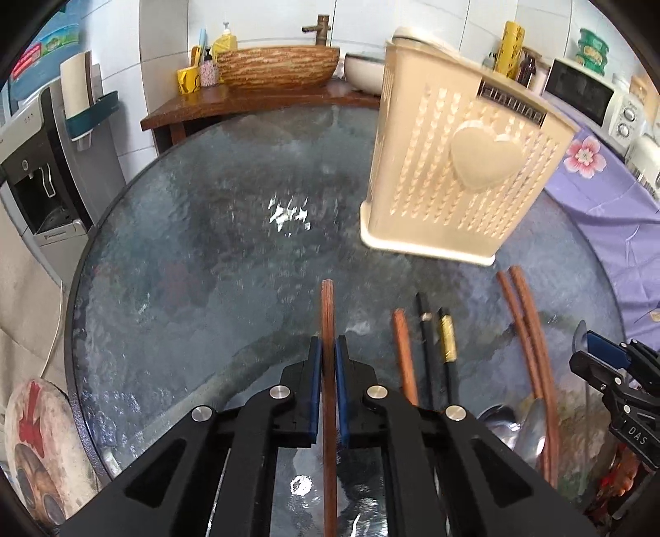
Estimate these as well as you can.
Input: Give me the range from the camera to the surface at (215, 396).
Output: ~12.7 cm.
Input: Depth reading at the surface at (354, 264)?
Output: ~19.7 cm.
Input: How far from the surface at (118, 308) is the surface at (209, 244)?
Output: ~9.8 cm.
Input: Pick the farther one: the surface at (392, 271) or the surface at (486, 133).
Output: The surface at (392, 271).
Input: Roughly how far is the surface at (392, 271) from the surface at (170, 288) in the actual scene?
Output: ~17.4 cm.
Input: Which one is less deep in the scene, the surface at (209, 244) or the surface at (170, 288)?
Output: The surface at (170, 288).
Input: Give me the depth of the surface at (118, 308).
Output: ~14.9 cm.
